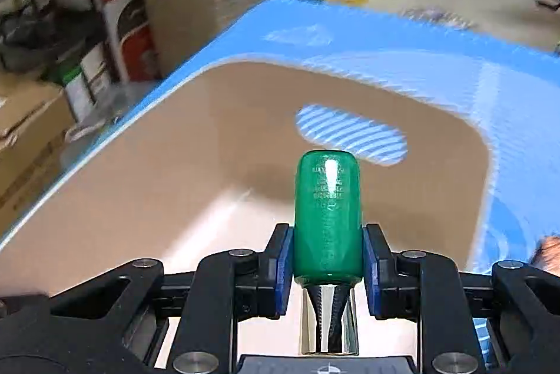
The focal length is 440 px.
If I drew a straight line from the green bottle at pixel (326,238) to the beige bin at pixel (199,177), how long would it be?
21.7 centimeters
the green bottle at pixel (326,238), width
1.9 centimeters
What depth would a depth sensor at the camera report for the green bottle at pixel (326,238)?
12.3 centimeters
